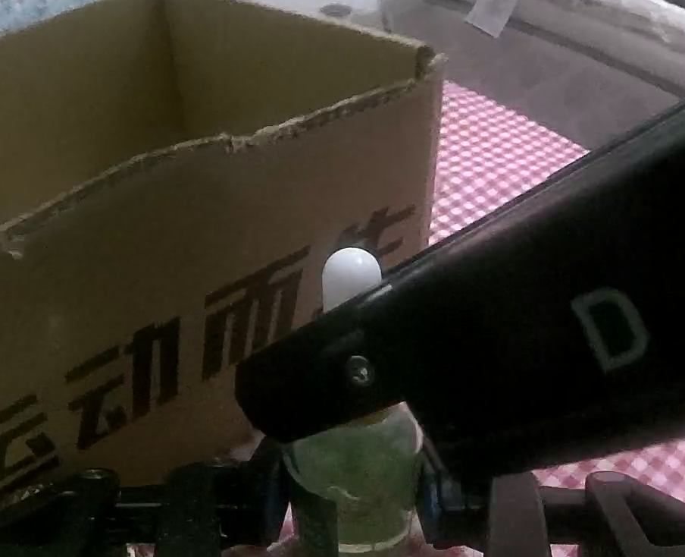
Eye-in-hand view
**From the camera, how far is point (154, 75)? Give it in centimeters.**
Somewhere near 29.7 cm.

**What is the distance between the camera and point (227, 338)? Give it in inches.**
I'd say 5.9 in.

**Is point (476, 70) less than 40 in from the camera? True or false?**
true

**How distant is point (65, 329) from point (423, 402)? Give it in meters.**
Around 0.084 m.

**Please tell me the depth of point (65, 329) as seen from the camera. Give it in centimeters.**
11.4 cm.

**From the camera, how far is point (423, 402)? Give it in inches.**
Depth: 2.8 in.

